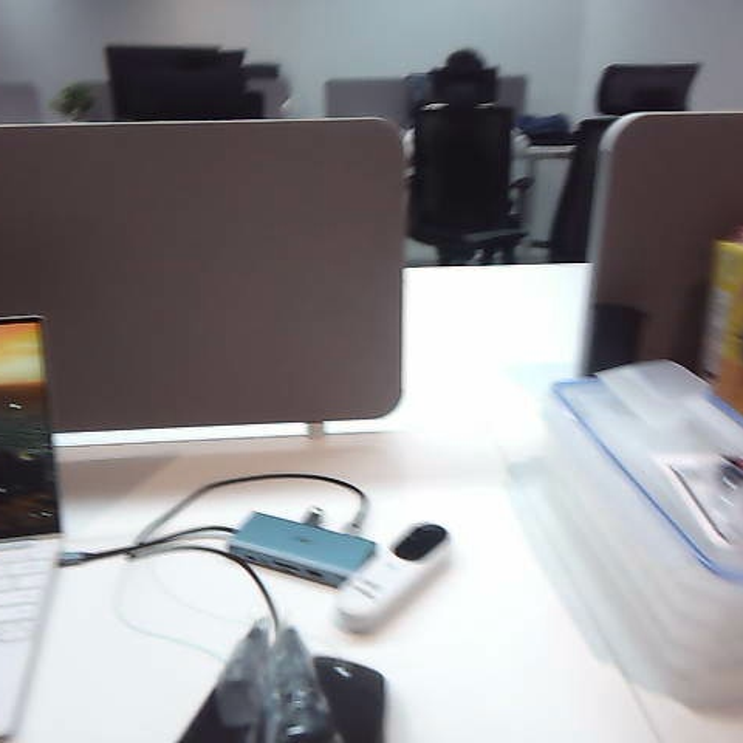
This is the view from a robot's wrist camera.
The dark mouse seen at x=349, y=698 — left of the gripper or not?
no
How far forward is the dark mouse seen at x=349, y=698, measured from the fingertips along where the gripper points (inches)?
about 7.8 inches
